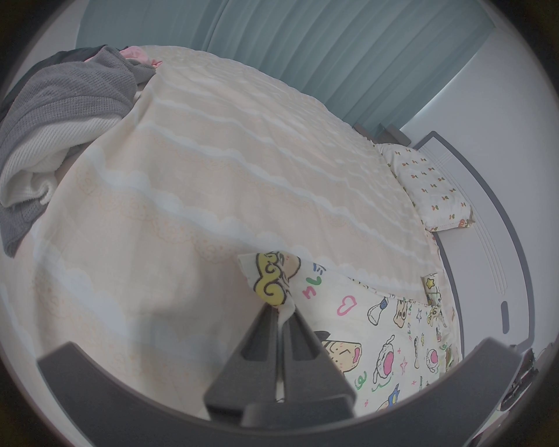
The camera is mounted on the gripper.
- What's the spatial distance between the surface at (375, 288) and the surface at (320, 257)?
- 88 millimetres
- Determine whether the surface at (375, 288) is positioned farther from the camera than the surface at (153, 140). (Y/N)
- Y
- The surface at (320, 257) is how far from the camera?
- 129 millimetres
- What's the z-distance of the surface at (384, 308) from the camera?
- 133 millimetres
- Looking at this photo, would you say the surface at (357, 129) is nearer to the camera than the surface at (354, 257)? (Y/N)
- N
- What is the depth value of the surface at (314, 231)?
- 144 millimetres
